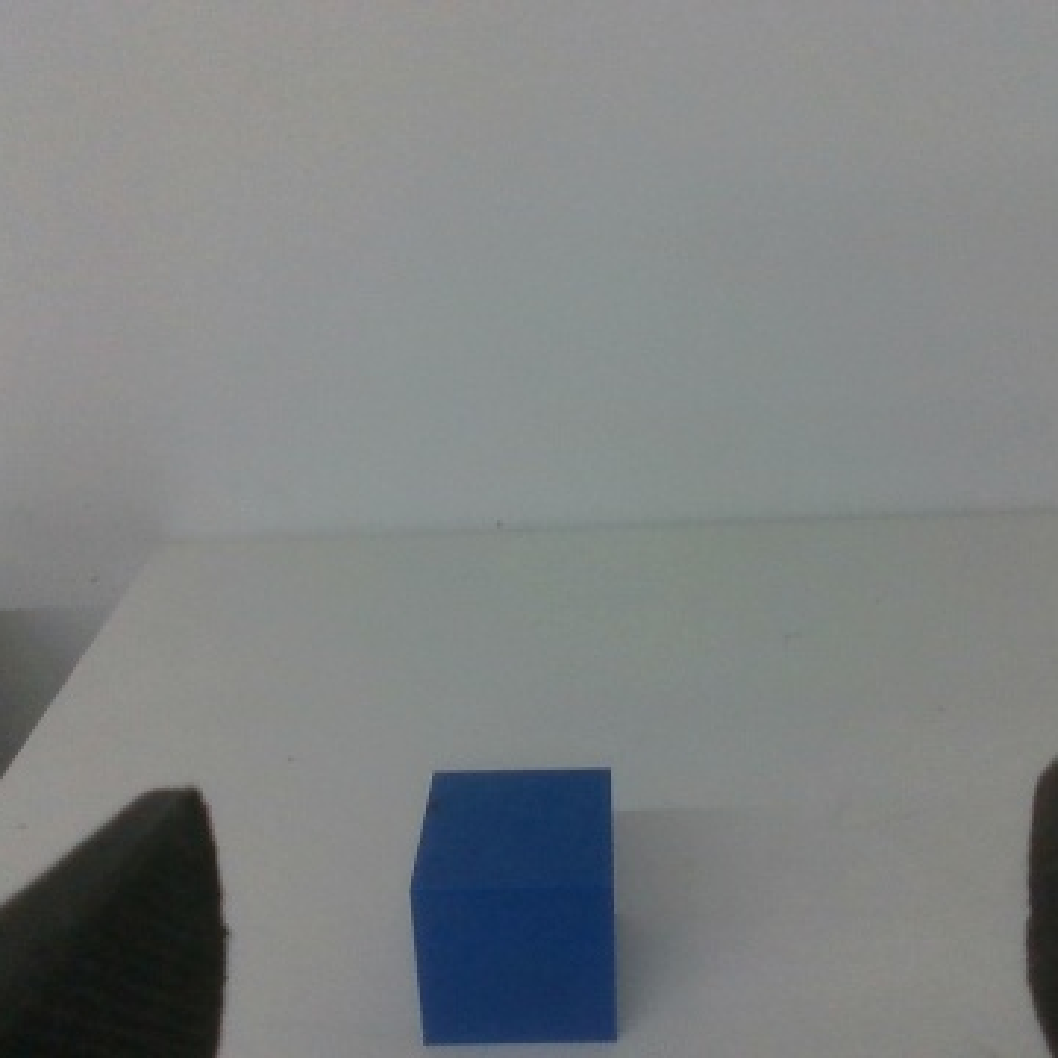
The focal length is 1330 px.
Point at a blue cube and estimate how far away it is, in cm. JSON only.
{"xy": [521, 903], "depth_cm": 32.0}
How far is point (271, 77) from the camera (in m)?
0.562
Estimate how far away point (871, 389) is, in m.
0.625
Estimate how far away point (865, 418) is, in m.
0.631
